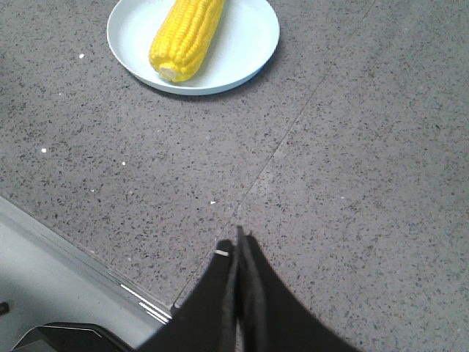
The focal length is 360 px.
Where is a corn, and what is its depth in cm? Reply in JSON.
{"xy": [186, 37], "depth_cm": 34.3}
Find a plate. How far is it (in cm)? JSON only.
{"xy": [249, 37], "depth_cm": 41.1}
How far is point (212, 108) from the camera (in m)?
0.358
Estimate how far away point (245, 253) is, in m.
0.101
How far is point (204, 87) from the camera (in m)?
0.345
